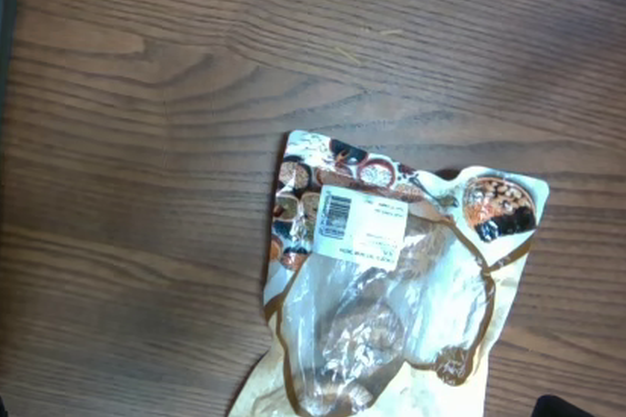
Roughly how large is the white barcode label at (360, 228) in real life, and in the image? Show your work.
True span: about 4.9 cm
Opposite edges: (317, 219), (402, 238)
Apparent span = sqrt((402 - 317)^2 + (238 - 219)^2) = 87 px
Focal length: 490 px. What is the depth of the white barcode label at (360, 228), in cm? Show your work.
Depth = focal length * true span / apparent span = 490 * 4.9 / 87 = 27.6 cm
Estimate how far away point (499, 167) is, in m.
0.303
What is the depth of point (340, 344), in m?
0.285
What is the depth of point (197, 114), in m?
0.290
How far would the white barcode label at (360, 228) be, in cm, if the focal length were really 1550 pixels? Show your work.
Depth = focal length * true span / apparent span = 1550 * 4.9 / 87 = 87.3 cm
